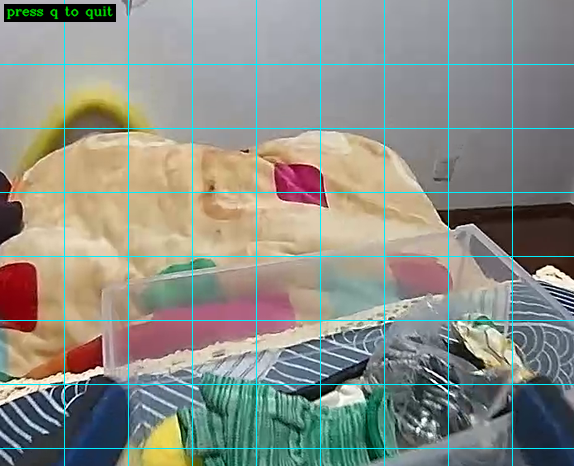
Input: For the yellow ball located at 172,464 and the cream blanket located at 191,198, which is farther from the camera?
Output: The cream blanket
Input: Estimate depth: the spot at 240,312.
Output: 12.5in
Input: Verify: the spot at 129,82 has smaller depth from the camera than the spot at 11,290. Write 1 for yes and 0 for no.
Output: 0
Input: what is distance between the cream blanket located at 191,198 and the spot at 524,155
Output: 70.2in
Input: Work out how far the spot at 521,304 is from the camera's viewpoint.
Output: 11.6in
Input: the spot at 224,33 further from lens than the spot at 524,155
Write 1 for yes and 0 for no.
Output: 0
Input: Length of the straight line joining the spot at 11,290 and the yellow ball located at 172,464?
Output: 16.7in
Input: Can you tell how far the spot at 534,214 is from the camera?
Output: 86.7in
